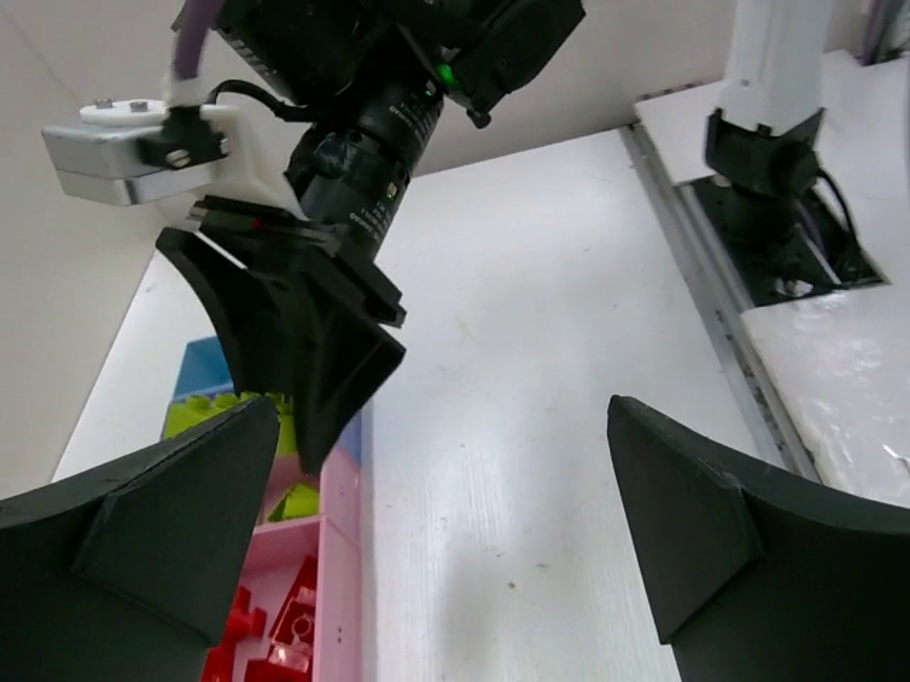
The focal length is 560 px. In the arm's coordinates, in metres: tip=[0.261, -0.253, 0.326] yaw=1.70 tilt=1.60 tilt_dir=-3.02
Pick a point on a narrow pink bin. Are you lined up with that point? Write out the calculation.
Narrow pink bin: pixel (327, 536)
Where the gripper would land if lowered straight down: (568, 660)
Offset right in the picture ≈ -0.156 m
Offset up in the picture ≈ 0.074 m
Picture right, in the arm's axes = (cos(yaw), sin(yaw)) = (cos(1.70), sin(1.70)) = (-0.129, 0.992)
Picture up, in the arm's axes = (-sin(yaw), cos(yaw)) = (-0.992, -0.129)
Move = offset right × picture right + offset up × picture up = -0.156 × (-0.129, 0.992) + 0.074 × (-0.992, -0.129) = (-0.053, -0.164) m
Goal = tip + move = (0.261, -0.253) + (-0.053, -0.164) = (0.208, -0.417) m
Distance to move = √((-0.053)² + (-0.164)²) = 0.172 m
Lined up (within 0.02 m)? 0.172 ≥ 0.02, so no
